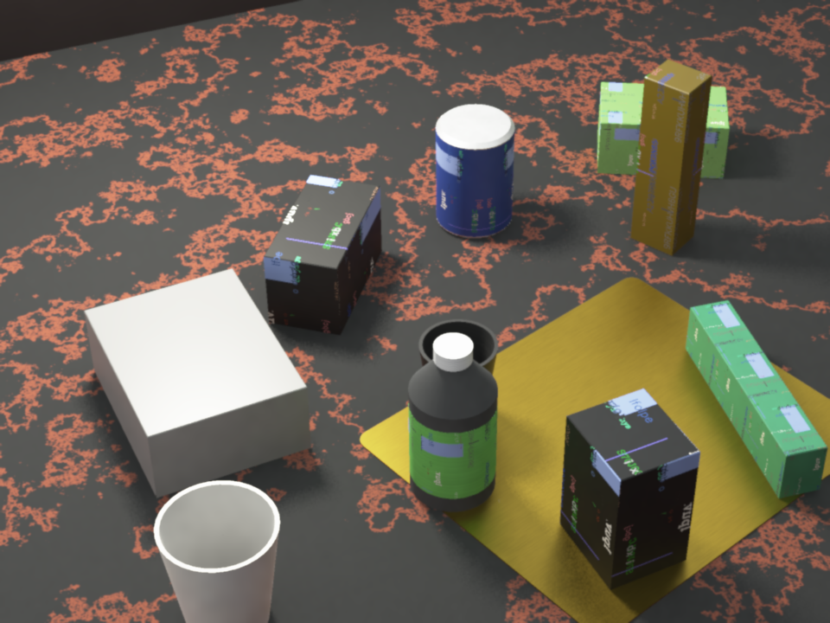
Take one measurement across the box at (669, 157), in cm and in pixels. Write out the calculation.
Actual size ≈ 6.0 cm
Opposite edges: (638, 154), (702, 161)
Size in the image = √((702 - 638)² + (161 - 154)²) = 64 px
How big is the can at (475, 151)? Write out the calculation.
Actual size ≈ 12.7 cm
Opposite edges: (475, 105), (475, 238)
Size in the image = 238 - 105 = 133 px
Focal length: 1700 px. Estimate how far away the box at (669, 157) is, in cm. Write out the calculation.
Distance from the camera = focal length × actual size / size in the image = 1700 × 6.0 / 64 = 159.4 cm
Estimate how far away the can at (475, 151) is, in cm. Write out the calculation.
Distance from the camera = focal length × actual size / size in the image = 1700 × 12.7 / 133 = 162.3 cm
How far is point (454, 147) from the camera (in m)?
1.573
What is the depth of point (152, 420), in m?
1.342
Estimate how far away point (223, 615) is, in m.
1.221
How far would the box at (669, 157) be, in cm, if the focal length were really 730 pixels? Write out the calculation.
Distance from the camera = focal length × actual size / size in the image = 730 × 6.0 / 64 = 68.4 cm
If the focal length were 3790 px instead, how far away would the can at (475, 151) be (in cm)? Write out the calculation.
Distance from the camera = focal length × actual size / size in the image = 3790 × 12.7 / 133 = 361.9 cm
